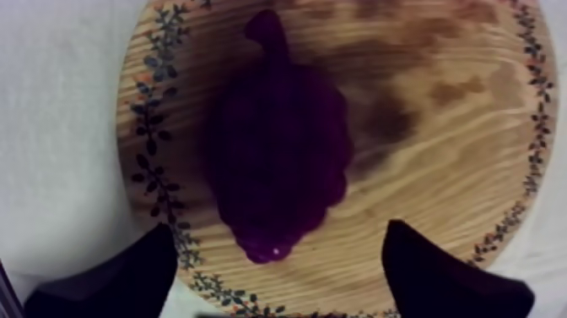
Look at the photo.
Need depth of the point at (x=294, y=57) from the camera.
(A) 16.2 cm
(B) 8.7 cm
A
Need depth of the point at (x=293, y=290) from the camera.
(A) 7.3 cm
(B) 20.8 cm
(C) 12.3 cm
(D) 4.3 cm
B
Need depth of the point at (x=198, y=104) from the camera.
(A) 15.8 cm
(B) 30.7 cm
A
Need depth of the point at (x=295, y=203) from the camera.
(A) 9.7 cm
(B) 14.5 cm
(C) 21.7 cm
B
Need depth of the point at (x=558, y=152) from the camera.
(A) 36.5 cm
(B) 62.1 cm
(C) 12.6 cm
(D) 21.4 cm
D
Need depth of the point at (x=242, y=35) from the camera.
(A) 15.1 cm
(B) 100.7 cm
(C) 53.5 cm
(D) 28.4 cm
A
